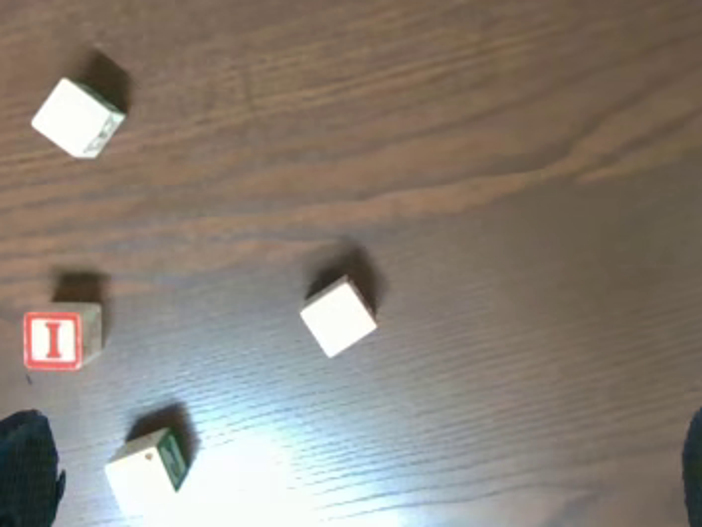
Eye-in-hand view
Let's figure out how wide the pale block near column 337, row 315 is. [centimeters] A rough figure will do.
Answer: 3 centimeters
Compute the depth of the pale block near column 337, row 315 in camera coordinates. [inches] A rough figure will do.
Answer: 13 inches
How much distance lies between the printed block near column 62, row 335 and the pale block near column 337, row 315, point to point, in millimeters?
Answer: 146 millimeters
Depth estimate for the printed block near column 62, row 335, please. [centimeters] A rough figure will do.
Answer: 34 centimeters
